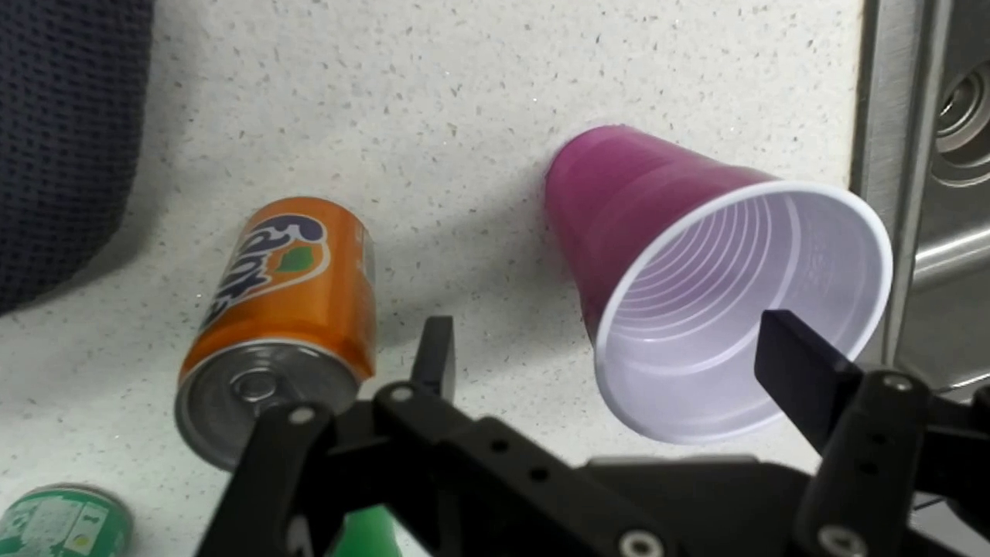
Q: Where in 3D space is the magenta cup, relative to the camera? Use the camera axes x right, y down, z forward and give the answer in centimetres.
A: (8.5, -1.5, 23.3)
